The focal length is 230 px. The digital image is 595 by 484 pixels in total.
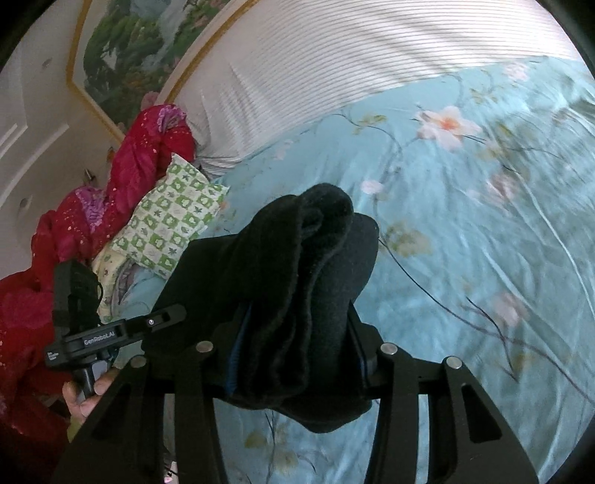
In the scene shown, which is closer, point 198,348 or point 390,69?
point 198,348

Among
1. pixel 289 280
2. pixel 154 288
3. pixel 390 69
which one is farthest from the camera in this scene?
pixel 154 288

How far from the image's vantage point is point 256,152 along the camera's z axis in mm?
640

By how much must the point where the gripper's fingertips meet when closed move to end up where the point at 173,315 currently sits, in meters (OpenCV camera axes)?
(-0.113, 0.026, 0.054)

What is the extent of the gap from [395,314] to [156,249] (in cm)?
60.5

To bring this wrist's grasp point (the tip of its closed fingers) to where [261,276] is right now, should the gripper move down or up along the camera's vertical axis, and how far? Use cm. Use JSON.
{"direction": "up", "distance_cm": 2.2}

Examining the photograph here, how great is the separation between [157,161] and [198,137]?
15.5cm

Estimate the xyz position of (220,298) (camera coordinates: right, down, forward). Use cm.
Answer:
(-4.9, 3.3, 14.1)

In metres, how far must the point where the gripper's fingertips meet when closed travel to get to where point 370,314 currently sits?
0.102

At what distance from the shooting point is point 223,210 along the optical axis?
61.6cm

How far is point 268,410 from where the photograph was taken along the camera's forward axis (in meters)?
0.190

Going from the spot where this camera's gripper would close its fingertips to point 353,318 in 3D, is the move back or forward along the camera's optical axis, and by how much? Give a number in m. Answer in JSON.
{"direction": "back", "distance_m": 0.027}

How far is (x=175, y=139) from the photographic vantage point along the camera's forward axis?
589 millimetres

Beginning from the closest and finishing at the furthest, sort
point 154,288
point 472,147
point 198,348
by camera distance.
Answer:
point 198,348, point 472,147, point 154,288

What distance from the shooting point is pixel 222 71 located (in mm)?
439

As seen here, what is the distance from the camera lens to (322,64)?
0.373m

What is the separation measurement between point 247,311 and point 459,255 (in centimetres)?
18.8

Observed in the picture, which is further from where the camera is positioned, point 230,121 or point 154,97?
point 154,97

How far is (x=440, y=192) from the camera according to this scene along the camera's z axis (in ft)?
0.747

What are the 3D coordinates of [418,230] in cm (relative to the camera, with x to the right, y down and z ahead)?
(13.1, -1.8, 21.8)

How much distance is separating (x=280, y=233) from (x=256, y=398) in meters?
0.081

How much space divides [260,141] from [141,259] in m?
0.479

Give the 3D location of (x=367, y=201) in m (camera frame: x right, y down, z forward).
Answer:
(0.097, -0.061, 0.294)

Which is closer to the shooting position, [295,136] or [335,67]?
[335,67]

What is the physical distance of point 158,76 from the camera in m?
0.675

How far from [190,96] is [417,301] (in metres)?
0.745

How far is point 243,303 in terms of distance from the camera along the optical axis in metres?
0.112
